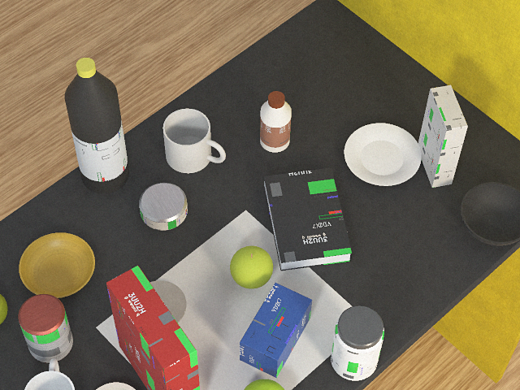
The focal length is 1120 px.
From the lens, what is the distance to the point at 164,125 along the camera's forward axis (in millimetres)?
2024

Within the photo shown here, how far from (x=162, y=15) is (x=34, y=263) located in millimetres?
1633

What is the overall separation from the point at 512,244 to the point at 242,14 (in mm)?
1666

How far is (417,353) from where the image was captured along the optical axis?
9.262 ft

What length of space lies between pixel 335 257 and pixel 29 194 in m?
1.357

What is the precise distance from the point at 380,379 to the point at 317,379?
972mm

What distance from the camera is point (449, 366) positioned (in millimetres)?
2806

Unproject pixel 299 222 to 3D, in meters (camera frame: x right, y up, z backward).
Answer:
(0.070, -0.048, -1.980)

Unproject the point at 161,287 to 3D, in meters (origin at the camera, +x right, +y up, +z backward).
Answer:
(-0.170, -0.159, -1.933)

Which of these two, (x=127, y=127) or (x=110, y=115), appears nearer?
(x=110, y=115)

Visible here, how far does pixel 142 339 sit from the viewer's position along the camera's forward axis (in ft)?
5.404

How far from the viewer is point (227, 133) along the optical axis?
6.957 feet

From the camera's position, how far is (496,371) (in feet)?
8.995

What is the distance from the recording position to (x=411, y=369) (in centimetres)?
280.0

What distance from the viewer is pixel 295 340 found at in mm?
1860

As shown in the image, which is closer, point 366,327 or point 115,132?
point 366,327

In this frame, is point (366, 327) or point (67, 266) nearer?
point (366, 327)
